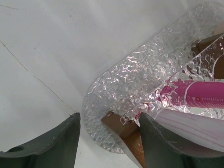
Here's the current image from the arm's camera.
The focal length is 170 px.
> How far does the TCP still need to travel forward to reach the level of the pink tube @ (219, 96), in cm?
1.1
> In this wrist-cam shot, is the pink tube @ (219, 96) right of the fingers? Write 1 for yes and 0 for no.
1
